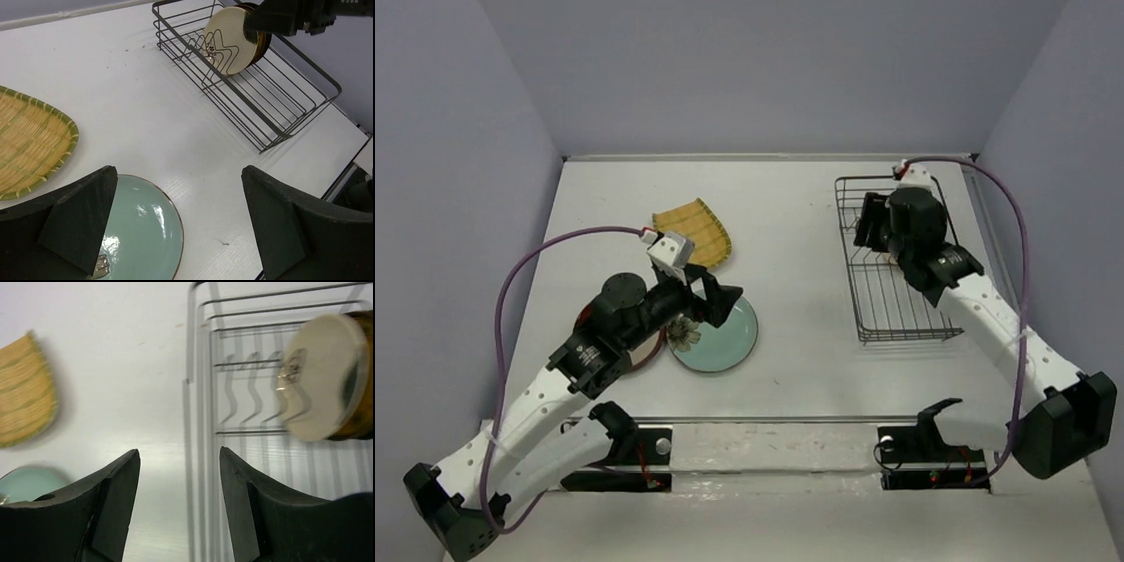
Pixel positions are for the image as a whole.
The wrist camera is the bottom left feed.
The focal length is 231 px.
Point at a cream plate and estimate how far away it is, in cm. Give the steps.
Pixel: (319, 375)
Opposite edges: (323, 315), (323, 439)
Size in the image = 439 - 315 = 124 px
Actual size: about 13.6 cm
Distance = focal length * actual size / size in the image = 231 * 13.6 / 124 = 25.3 cm
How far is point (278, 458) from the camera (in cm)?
34.6
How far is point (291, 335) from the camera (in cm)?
38.2
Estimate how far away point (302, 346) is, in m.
0.28
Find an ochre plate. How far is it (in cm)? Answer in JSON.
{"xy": [360, 401], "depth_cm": 22.5}
